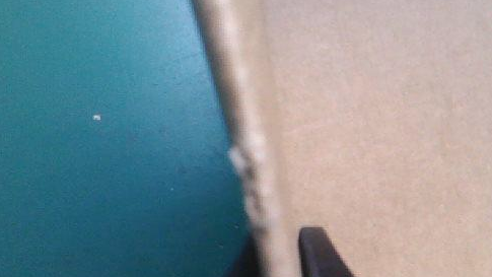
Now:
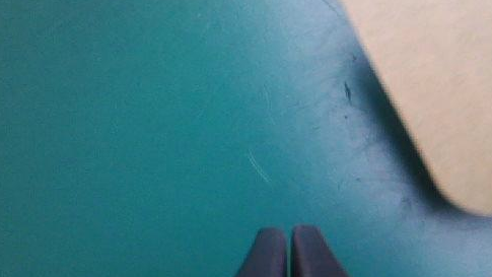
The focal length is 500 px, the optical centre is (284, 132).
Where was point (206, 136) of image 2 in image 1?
out of view
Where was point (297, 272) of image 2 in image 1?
on the gripper
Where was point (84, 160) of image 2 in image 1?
out of view
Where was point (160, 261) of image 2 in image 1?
out of view
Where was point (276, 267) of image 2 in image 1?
on the gripper
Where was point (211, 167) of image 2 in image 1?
out of view
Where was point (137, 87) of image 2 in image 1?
out of view
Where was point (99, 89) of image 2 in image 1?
out of view
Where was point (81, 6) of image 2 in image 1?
out of view
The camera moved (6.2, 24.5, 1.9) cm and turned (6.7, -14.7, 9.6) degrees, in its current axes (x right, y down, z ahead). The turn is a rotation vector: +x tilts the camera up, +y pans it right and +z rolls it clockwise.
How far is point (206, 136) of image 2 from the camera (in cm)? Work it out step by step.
Match in image 1: out of view, so can't triangulate
Depth by eye: about 23.8 cm
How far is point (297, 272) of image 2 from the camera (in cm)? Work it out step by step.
Match in image 1: it moves with the camera, so can't triangulate
Depth by eye: about 9.6 cm
